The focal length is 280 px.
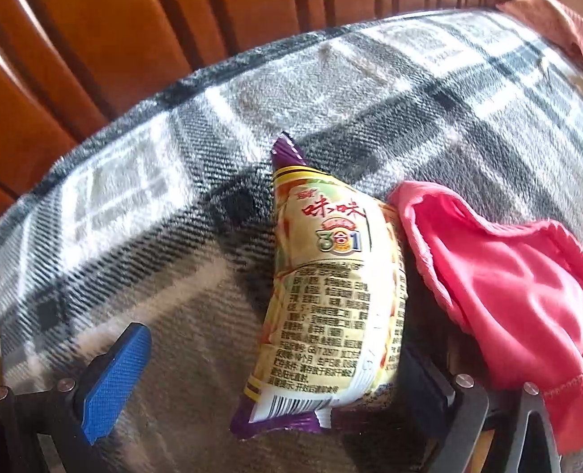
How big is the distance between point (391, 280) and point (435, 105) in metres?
0.160

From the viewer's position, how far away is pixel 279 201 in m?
0.093

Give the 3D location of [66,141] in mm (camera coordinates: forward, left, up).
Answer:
(154, 174, 78)

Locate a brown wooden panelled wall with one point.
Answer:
(94, 34)

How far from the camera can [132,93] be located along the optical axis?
6.59 inches

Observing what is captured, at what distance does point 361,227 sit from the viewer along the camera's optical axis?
83 mm

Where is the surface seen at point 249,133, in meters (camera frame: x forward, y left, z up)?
(0.165, 0.025, 0.065)

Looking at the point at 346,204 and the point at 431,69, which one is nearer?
the point at 346,204

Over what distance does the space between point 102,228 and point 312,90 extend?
17.1 centimetres

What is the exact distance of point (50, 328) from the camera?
10.9cm

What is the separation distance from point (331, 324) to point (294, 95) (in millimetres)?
165

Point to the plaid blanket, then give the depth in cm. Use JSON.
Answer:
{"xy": [184, 222], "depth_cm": 14.1}

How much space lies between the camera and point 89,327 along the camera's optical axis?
11.4 centimetres

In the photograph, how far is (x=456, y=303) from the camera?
9.5 cm

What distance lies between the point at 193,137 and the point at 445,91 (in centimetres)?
19.6

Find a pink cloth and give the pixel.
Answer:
(519, 298)

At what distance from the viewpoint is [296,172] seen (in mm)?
94

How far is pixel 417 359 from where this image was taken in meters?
0.080

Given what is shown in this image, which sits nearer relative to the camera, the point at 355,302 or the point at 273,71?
the point at 355,302
